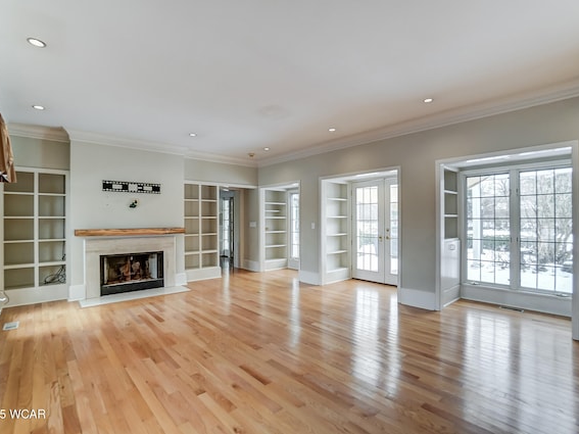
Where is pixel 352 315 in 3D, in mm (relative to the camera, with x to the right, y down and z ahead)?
(900, 1387, 4272)

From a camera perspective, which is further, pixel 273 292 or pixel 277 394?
pixel 273 292

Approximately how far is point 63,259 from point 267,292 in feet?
11.9

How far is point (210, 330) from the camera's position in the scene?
12.3 feet

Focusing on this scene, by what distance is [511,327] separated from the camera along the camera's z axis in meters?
3.72

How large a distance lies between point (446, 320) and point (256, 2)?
4171 mm

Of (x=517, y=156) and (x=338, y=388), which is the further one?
(x=517, y=156)

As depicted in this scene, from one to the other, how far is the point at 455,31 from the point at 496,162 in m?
3.01

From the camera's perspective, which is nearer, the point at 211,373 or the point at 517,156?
the point at 211,373

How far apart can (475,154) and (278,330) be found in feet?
11.5

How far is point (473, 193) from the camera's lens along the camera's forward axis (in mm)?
5034

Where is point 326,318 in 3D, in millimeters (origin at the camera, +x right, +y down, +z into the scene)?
(509, 1387, 4150)

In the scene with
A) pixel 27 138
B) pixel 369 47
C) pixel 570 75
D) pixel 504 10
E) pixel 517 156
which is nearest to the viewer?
pixel 504 10

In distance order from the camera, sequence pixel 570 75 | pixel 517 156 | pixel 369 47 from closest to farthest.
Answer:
1. pixel 369 47
2. pixel 570 75
3. pixel 517 156

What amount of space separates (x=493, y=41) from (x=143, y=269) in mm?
6319

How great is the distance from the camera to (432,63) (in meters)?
2.93

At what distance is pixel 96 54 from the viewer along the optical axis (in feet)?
9.14

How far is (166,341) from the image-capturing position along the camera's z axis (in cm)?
342

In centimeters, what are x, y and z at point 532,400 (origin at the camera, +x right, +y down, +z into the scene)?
(181, 137, 222)

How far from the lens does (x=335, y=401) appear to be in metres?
2.26

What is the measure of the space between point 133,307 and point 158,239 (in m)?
1.54

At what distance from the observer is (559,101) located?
3421 mm

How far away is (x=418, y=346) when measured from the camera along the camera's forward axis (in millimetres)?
3190
